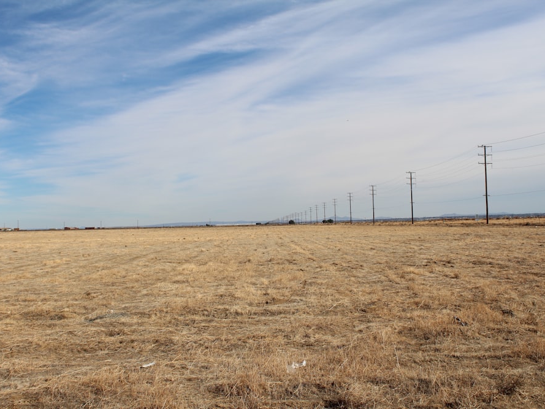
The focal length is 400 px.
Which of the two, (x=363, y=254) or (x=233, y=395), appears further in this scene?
(x=363, y=254)

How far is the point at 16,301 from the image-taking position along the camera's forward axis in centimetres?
1215

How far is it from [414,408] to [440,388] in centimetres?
64

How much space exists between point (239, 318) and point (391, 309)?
374cm

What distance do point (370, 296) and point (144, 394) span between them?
307 inches

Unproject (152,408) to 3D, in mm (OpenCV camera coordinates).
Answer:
(-1473, 2521, 4957)

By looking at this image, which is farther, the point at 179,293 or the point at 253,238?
the point at 253,238

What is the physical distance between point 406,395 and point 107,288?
12060 millimetres

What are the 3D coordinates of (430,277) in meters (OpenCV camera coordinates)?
(5.91, 2.74, 14.90)

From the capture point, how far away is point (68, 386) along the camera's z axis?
5616 millimetres

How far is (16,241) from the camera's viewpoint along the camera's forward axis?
5748 cm

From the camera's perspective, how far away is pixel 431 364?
617cm

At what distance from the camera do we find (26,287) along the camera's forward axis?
1491cm

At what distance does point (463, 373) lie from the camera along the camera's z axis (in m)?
5.72

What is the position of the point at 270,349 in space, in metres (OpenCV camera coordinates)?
(-0.04, 2.60, 7.15)

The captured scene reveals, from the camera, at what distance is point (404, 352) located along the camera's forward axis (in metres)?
6.77

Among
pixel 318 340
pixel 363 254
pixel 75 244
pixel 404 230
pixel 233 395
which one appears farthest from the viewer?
pixel 404 230

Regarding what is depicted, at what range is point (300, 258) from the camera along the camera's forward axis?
23646 mm

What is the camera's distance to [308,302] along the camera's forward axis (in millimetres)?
11069

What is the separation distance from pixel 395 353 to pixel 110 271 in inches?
614

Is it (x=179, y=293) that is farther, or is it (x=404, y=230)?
(x=404, y=230)

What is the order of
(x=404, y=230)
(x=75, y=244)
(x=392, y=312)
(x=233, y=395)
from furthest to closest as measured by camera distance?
(x=404, y=230), (x=75, y=244), (x=392, y=312), (x=233, y=395)

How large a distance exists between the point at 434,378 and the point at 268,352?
274cm
